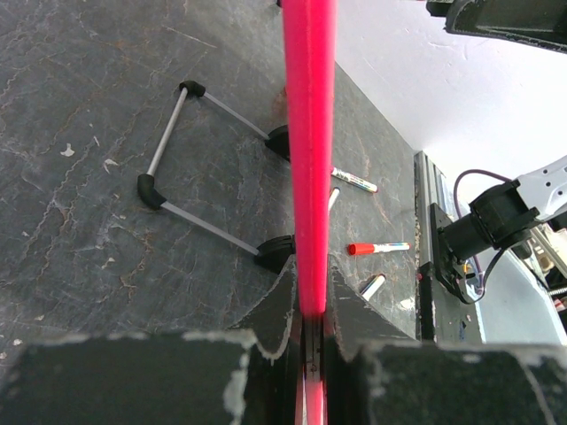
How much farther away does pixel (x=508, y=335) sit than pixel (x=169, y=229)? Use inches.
13.3 in.
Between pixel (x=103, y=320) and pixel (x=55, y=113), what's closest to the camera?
Pixel (x=103, y=320).
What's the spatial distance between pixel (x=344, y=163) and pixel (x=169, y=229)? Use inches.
12.2 in.
